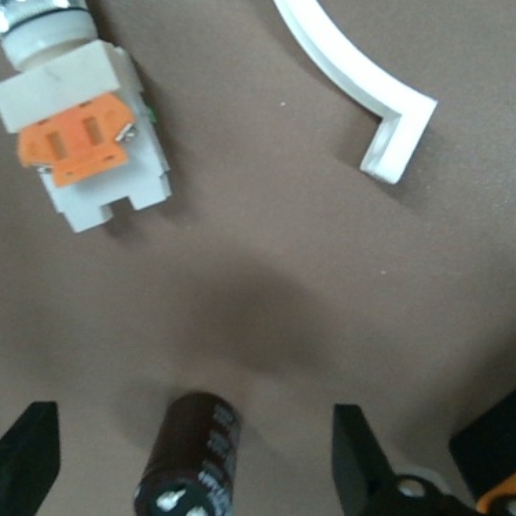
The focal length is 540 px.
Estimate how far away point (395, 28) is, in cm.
16.0
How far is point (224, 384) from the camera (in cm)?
19.1
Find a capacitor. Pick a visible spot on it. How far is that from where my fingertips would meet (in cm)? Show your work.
Where the fingertips would meet: at (195, 440), depth ≈ 16.4 cm
Capacitor: at (186, 487), depth ≈ 14.7 cm
Forward = object depth − fingertip depth = 14.7 − 16.4 = -1.7 cm
Right of the fingertips ≈ -0.1 cm
Down from the fingertips ≈ 0.7 cm
Straight-line distance = √(forward² + right² + down²) = √((-1.7)² + (-0.1)² + 0.7²) = 1.8 cm
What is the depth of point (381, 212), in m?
0.172
